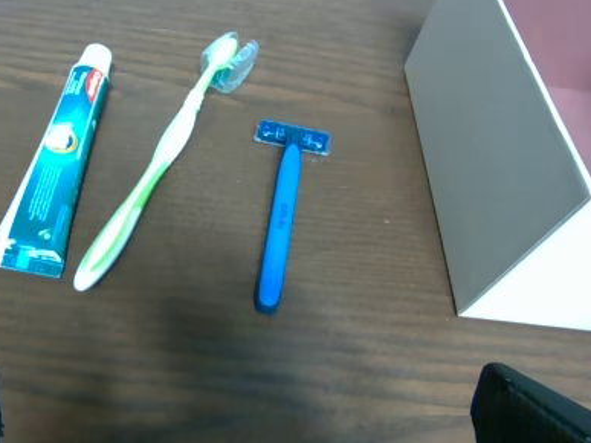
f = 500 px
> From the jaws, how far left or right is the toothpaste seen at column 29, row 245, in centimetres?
9 to the left
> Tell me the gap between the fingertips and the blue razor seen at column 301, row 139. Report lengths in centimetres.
20
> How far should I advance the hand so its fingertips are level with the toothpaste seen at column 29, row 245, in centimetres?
12
